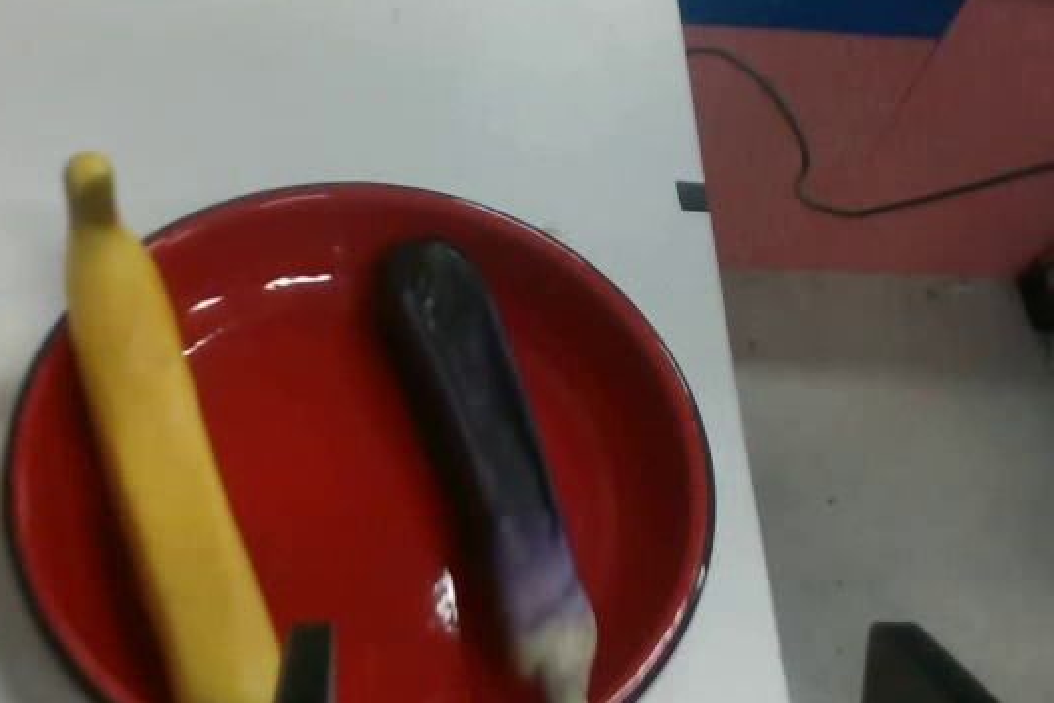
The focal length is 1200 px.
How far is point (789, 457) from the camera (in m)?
1.20
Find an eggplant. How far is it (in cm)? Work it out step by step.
Location: (489, 471)
Edge pixels: (448, 499), (546, 465)
Size in the image = √((546 − 448)² + (499 − 465)²) = 104 px
Physical size ≈ 3.7 cm
Depth = focal length × physical size / size in the image = 1200 × 3.7 / 104 = 42.7 cm
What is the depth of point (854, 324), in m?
1.29
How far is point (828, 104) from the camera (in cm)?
109.3
